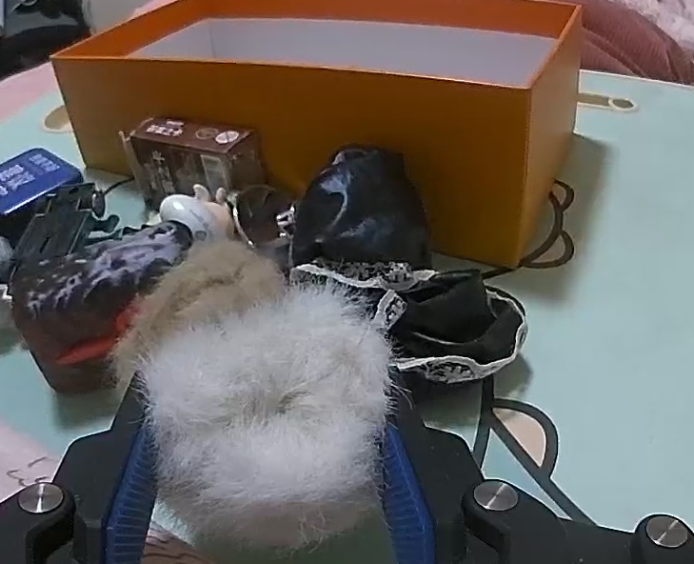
please estimate depth for the white furry puff near (267, 426)
(A) 0.481 m
(B) 0.101 m
(C) 0.220 m
Answer: (B)
how much further back is point (403, 141) compared to point (655, 485)
(A) 0.120 m
(B) 0.055 m
(C) 0.025 m
Answer: (B)
Give an estimate of the distance between point (28, 55) and point (655, 485).
(A) 1.850 m
(B) 1.028 m
Answer: (A)
Is the distance from the camera to point (74, 201) smaller than the distance from the camera to point (28, 55)?
(A) No
(B) Yes
Answer: (B)
Say the depth of point (526, 99).
(A) 0.252 m
(B) 0.160 m
Answer: (B)
Say the depth of point (150, 379).
(A) 0.050 m
(B) 0.106 m
(C) 0.479 m
(D) 0.225 m
Answer: (B)
Could you estimate how far point (34, 214) is from the camera?
(A) 0.649 m
(B) 1.128 m
(C) 0.373 m
(D) 0.215 m
Answer: (D)
How far do you reckon the white furry puff near (267, 426) is from point (34, 214)?
(A) 0.169 m
(B) 0.285 m
Answer: (A)
